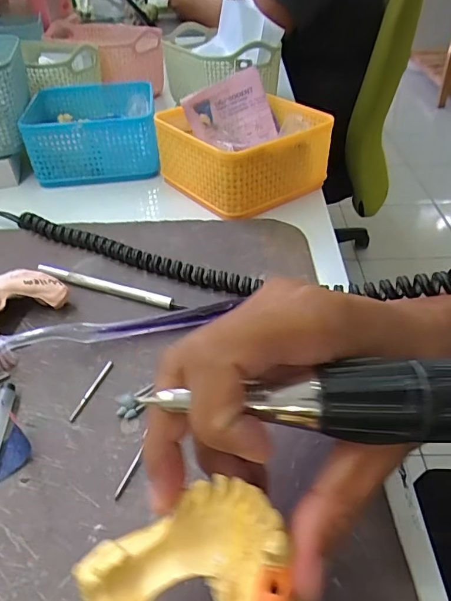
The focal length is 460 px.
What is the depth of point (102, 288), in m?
0.33
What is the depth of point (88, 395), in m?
0.26
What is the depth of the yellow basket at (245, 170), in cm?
45.4
